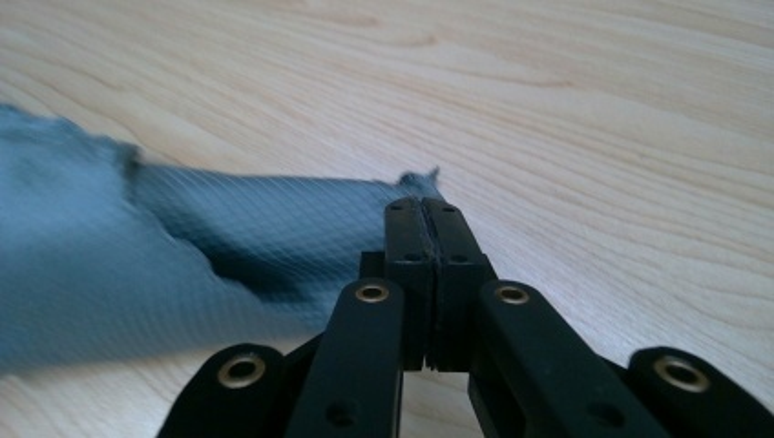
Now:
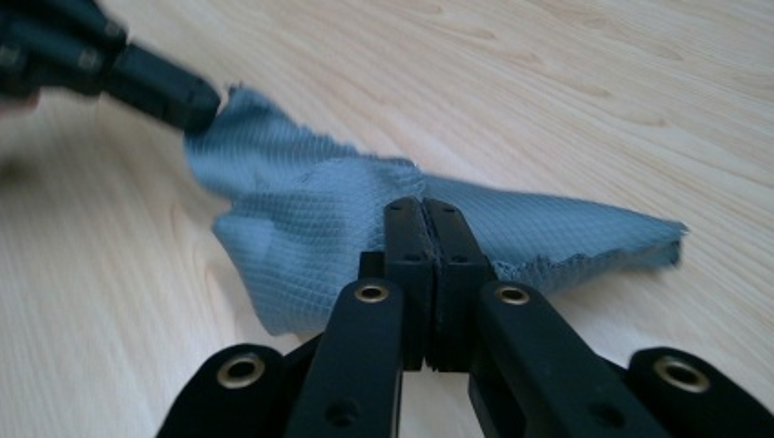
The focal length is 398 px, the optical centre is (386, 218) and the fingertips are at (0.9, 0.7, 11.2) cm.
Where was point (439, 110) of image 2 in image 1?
[186, 82]
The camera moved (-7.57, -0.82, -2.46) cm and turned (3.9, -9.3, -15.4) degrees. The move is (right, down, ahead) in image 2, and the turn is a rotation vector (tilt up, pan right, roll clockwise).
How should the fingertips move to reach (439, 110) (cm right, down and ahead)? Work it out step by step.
Match in image 1: (186, 82)
Lens distortion: small
Without the rotation = (186, 82) rotated by (-3.9, 9.3, 15.4) degrees = (300, 82)
Disparity in x = 300 - 439 = -139 px
Pixels from centre = 300 - 386 = -86 px
Depth = (focal length * move right - pixels from centre * move ahead) / disparity = (398 * (-7.57) - (-86) * (-2.46)) / (-139) = (-3012.86 - 211.56) / (-139) = -3224.42 / (-139) = 23.2 cm
Right of the camera = (x - centre x) * depth / focal length = (439 - 386) * 23.2 / 398 = 3.1 cm
Down from the camera = (y - centre y) * depth / focal length = (110 - 218) * 23.2 / 398 = -6.3 cm
Offset = (right, down, depth) - fingertips = (3.1, -6.3, 23.2) - (0.9, 0.7, 11.2) = (2.2, -7.0, 12.0) cm
Between the fingers? no
